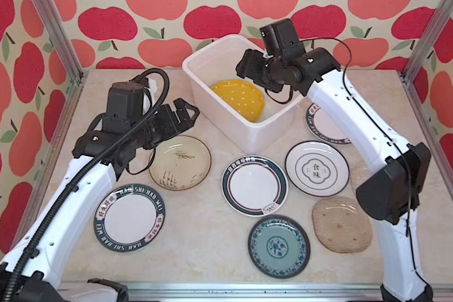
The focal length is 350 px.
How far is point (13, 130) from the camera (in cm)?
90.7
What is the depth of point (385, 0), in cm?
105.2
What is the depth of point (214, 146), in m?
1.042
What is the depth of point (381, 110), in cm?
112.8
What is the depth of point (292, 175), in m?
0.960
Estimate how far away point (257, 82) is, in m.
0.780
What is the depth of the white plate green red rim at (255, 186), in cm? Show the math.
Real size ≈ 17.7 cm
Edge pixels: (255, 155), (255, 217)
Size in pixels = 217 - 155 = 62 px
Depth = focal length * real size / size in pixels = 350 * 17.7 / 62 = 99.9 cm
